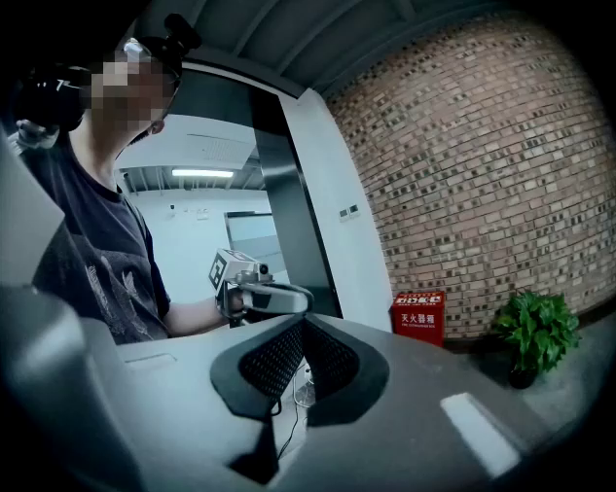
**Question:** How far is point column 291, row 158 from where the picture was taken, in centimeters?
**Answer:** Approx. 95.8 centimeters.

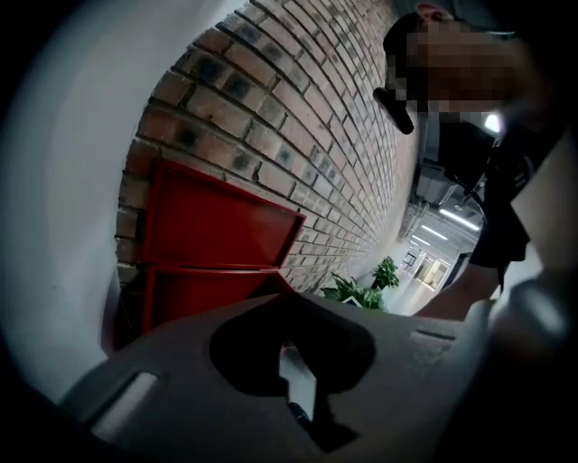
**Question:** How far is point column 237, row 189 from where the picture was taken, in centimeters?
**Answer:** Approx. 24.9 centimeters.

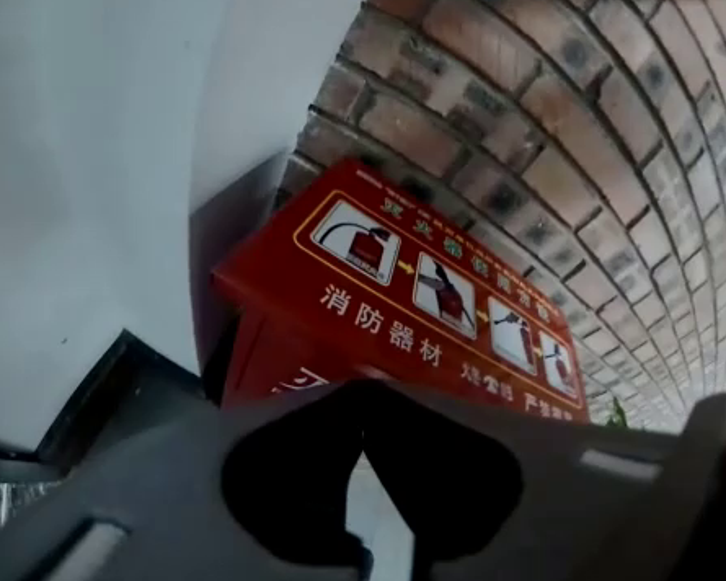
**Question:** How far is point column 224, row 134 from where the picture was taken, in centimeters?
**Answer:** Approx. 13.0 centimeters.

